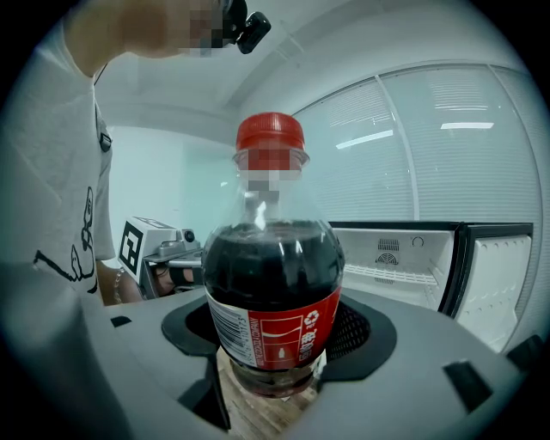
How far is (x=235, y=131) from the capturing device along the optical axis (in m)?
1.93

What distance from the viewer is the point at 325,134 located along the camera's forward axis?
937mm

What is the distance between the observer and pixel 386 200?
0.67 meters

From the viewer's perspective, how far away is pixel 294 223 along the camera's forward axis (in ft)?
0.21

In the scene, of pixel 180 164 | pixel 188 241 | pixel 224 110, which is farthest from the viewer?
pixel 224 110

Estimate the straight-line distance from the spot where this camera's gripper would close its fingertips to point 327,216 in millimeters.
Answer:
959

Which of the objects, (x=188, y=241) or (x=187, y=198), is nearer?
(x=188, y=241)

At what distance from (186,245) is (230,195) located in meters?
1.86

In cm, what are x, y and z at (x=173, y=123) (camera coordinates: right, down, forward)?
(-146.5, -136.5, 131.0)

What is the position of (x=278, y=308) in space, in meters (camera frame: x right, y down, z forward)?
(0.001, 0.041, 0.052)

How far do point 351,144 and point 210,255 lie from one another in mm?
1095

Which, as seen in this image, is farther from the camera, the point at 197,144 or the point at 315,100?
the point at 197,144

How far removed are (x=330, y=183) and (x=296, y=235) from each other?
1.01 metres

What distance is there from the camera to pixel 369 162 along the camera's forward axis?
0.73 m

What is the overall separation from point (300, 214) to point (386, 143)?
102.7 centimetres

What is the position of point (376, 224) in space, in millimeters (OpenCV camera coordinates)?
(292, 17, 320)

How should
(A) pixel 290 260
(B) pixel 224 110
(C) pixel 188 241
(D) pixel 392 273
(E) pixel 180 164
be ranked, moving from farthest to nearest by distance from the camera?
(B) pixel 224 110
(E) pixel 180 164
(D) pixel 392 273
(C) pixel 188 241
(A) pixel 290 260

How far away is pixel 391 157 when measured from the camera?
0.61m

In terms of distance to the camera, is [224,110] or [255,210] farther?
[224,110]

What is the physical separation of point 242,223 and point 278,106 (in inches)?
70.77

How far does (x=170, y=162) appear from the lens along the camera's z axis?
134.7cm

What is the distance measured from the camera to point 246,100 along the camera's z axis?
174.6 cm

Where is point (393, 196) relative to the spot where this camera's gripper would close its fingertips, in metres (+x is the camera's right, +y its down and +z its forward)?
(0.729, -0.191, 0.526)

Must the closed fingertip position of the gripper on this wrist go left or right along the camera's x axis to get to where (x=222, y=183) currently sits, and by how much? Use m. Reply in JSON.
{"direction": "left", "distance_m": 0.787}

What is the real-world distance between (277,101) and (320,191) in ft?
4.18

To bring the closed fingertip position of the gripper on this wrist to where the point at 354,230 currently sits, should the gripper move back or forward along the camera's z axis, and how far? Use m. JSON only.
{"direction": "forward", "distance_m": 0.264}

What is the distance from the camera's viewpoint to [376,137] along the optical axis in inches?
26.07
